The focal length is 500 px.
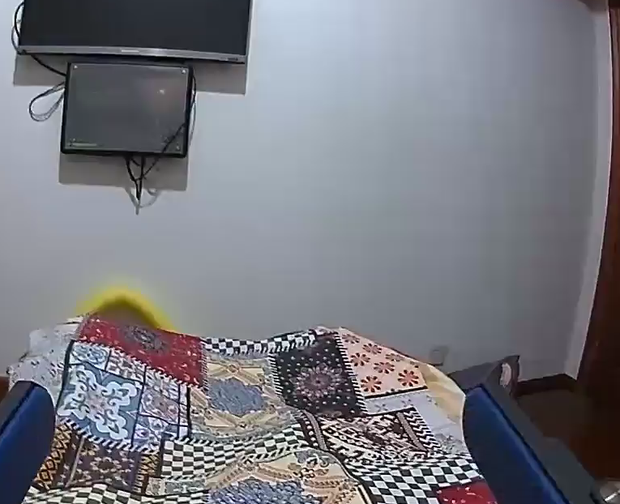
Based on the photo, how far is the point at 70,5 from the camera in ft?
4.130

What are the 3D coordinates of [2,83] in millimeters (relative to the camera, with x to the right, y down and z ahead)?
(-960, -540, 1292)

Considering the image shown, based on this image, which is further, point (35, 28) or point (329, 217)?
point (329, 217)

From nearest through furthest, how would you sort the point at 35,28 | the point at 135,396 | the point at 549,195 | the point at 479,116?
the point at 135,396, the point at 35,28, the point at 479,116, the point at 549,195

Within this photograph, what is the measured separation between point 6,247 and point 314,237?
103.3 cm

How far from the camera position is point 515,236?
1.980m

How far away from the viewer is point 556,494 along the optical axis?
8.3cm

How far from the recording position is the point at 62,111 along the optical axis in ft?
4.352

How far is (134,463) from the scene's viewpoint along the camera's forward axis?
1.941ft

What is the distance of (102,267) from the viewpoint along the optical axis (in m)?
1.497

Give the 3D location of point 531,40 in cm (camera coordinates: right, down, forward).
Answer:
(97.8, -89.9, 187.0)

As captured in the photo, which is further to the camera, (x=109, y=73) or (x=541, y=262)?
(x=541, y=262)

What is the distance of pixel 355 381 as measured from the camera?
91.4 centimetres

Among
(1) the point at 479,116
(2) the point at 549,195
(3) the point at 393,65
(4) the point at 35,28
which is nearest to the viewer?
(4) the point at 35,28

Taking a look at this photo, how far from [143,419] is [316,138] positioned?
3.873ft

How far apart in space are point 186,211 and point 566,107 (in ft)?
5.578

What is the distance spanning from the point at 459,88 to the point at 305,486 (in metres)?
1.647

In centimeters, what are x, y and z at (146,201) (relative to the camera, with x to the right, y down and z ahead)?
(-51.4, -16.1, 150.8)

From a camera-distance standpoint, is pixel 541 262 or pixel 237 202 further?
pixel 541 262

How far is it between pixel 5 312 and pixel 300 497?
4.404 ft

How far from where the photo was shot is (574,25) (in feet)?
6.374

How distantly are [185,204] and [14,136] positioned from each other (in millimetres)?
603

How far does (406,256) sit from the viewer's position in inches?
71.89
